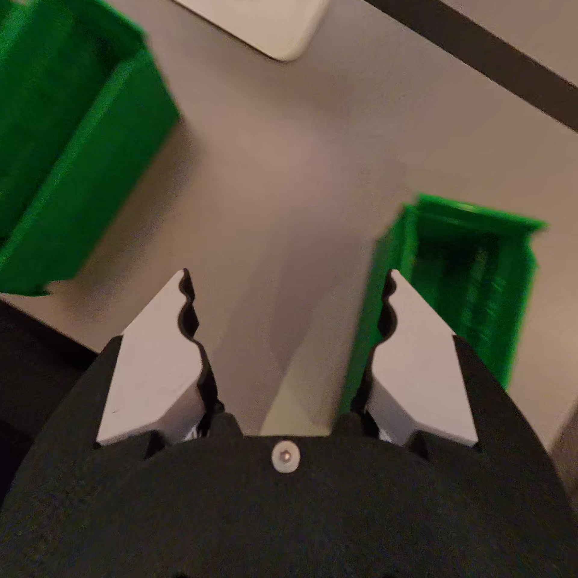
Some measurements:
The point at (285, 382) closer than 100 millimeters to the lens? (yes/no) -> no
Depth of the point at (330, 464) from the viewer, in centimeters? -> 4.8 centimeters
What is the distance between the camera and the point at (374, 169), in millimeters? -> 318 millimeters
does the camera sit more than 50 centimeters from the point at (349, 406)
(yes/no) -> no
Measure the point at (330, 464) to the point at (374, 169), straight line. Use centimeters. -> 34.6 centimeters
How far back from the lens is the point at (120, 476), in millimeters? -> 49 millimeters
